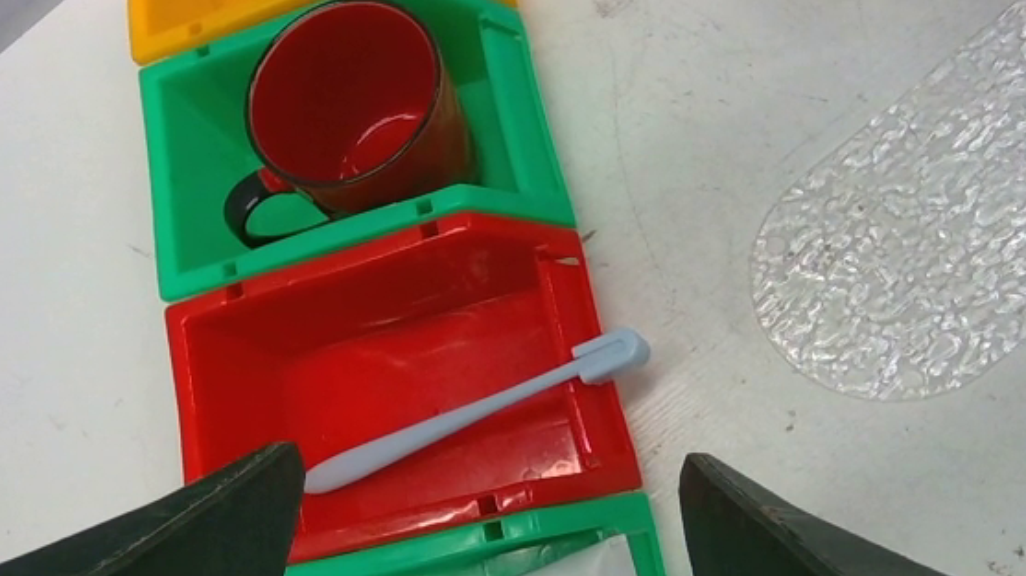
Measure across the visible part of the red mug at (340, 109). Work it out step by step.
Real size ≈ 8.9 cm
Edge pixels: (248, 138), (449, 75)
Apparent size = √((449 - 248)² + (138 - 75)²) = 211 px
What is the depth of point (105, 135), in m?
0.437
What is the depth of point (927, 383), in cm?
31.4
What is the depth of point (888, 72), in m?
0.342
